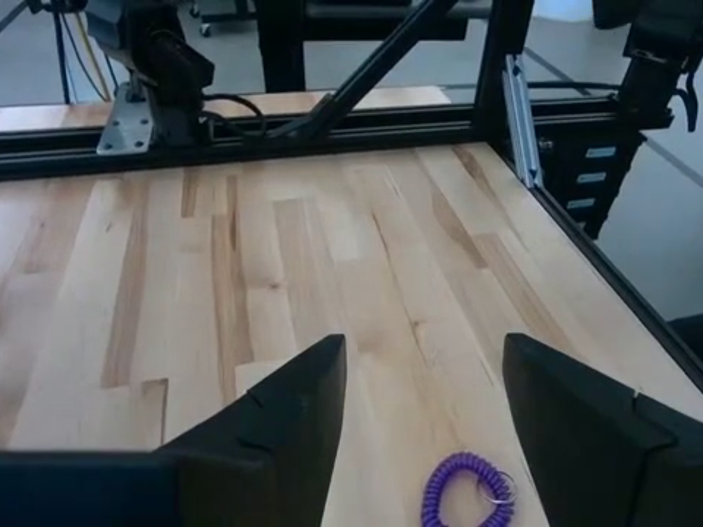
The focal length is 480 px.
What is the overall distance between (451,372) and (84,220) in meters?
0.364

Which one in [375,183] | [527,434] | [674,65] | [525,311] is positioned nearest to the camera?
[527,434]

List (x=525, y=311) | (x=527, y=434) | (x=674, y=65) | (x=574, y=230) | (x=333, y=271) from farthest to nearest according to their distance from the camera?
(x=674, y=65) → (x=574, y=230) → (x=333, y=271) → (x=525, y=311) → (x=527, y=434)

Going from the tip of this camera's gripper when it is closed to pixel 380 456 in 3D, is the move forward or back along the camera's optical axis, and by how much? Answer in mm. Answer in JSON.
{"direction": "forward", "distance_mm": 177}

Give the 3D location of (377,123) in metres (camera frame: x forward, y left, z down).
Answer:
(0.589, -0.032, -0.173)

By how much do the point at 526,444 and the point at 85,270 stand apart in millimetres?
408

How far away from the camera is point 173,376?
0.328 m

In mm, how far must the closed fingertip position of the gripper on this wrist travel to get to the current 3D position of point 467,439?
213

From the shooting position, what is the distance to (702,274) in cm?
160.3

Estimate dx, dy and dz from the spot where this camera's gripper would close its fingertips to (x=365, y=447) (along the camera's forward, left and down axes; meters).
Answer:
(0.181, 0.009, 0.093)

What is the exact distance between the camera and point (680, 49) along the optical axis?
0.550 metres

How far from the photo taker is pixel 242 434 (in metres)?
0.062

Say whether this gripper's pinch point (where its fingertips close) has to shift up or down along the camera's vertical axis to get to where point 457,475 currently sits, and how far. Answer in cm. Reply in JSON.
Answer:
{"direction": "down", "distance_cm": 10.6}

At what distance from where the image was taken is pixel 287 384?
0.254 ft

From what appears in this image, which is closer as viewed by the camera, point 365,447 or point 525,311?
point 365,447

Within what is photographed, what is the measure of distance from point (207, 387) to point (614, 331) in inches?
12.05

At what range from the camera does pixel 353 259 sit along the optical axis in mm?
421

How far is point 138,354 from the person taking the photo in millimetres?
342

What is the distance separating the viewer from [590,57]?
120.01 inches

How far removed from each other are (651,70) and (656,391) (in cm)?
46.7

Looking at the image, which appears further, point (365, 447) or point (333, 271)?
point (333, 271)

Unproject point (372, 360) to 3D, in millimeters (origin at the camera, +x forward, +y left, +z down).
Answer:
(338, -16, 70)

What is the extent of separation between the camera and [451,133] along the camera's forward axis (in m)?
0.578

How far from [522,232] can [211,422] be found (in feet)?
1.419

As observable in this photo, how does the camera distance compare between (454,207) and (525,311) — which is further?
(454,207)

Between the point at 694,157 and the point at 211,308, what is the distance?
8.683ft

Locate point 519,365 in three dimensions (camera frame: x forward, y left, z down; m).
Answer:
(0.093, -0.034, 0.021)
